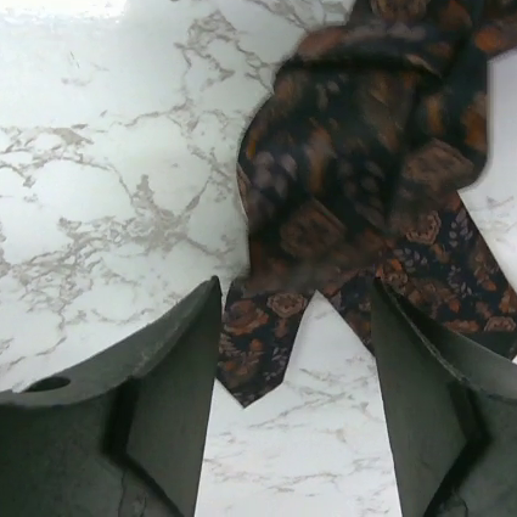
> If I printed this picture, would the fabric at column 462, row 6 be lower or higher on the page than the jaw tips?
higher
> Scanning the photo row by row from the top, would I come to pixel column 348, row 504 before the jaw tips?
no
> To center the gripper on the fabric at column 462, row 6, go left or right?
right
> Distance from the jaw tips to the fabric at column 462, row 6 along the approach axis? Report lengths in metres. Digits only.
0.055
